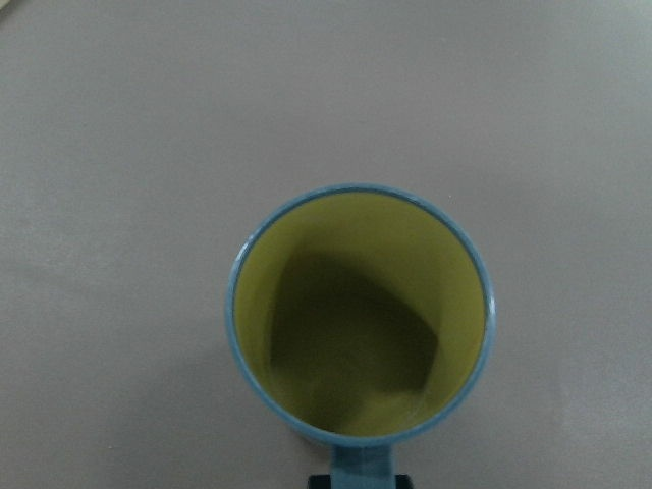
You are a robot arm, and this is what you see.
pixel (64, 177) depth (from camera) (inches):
10.7
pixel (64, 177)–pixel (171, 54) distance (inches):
4.7
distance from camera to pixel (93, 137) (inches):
11.4
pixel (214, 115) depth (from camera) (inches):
12.1
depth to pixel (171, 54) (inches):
13.0
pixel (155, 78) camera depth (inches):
12.5
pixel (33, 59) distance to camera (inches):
12.4
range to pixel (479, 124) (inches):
13.0
